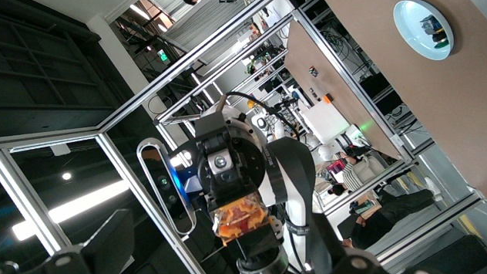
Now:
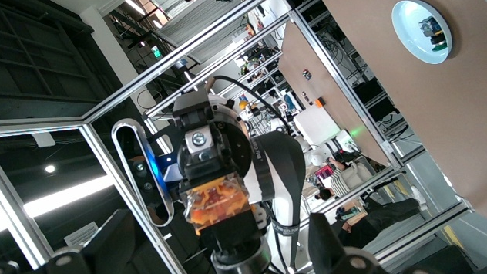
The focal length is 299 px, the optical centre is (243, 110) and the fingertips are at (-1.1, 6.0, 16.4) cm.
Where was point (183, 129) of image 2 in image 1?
[205, 152]
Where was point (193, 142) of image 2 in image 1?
[215, 164]
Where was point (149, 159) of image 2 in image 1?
[172, 173]
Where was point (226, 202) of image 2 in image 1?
[248, 218]
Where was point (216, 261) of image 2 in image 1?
[241, 267]
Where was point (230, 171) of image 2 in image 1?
[250, 192]
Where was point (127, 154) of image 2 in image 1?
[152, 171]
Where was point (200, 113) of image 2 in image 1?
[219, 137]
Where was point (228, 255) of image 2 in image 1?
[251, 262]
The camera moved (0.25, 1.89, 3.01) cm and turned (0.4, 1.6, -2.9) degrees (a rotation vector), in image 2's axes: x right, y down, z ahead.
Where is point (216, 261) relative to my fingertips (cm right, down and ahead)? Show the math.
Same point in image 1: (241, 267)
Lens distortion: small
With the camera's turn undone = (241, 267) rotated by (-0.4, -1.6, 2.9) degrees = (225, 269)
Parallax in x = 225 - 216 = 9 px, too small to triangulate
Depth ≈ 16.8 cm
Right of the camera = (x - centre x) · depth / focal length = (216 - 243) · 16.8 / 299 = -1.5 cm
Down from the camera = (y - centre y) · depth / focal length = (261 - 110) · 16.8 / 299 = 8.5 cm
Offset = (right, down, depth) - fingertips = (-1.5, 8.5, 16.8) - (-1.1, 6.0, 16.4) = (-0.4, 2.5, 0.4) cm
If I closed now, would that point be between the fingertips? no
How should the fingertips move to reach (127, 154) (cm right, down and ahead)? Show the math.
Same point in image 1: (152, 171)
Lens distortion: small, but the point shifts too little to triangulate reliably
Depth ≈ 30.3 cm
Right of the camera = (x - centre x) · depth / focal length = (127 - 243) · 30.3 / 299 = -11.8 cm
Down from the camera = (y - centre y) · depth / focal length = (154 - 110) · 30.3 / 299 = 4.5 cm
Offset = (right, down, depth) - fingertips = (-11.8, 4.5, 30.3) - (-1.1, 6.0, 16.4) = (-10.7, -1.5, 13.9) cm
If I closed now, would that point be between the fingertips? no
